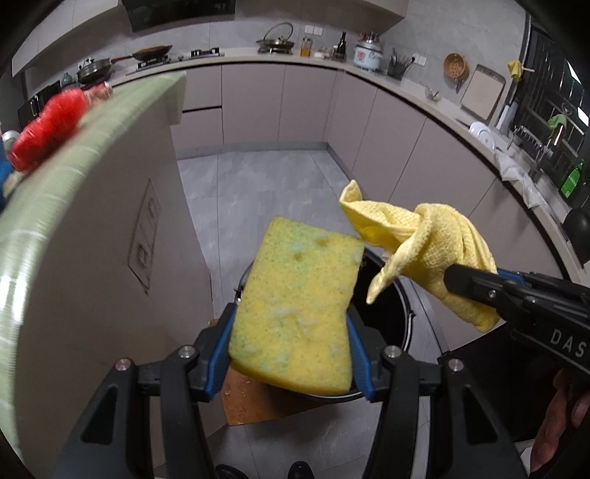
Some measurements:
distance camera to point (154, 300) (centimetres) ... 31.4
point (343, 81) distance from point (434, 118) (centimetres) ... 88.4
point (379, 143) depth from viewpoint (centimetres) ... 112.3
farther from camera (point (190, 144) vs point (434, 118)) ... point (190, 144)
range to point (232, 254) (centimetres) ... 111.3
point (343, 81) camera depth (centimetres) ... 124.9
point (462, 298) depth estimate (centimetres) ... 11.2
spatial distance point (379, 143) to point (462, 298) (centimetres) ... 127.7
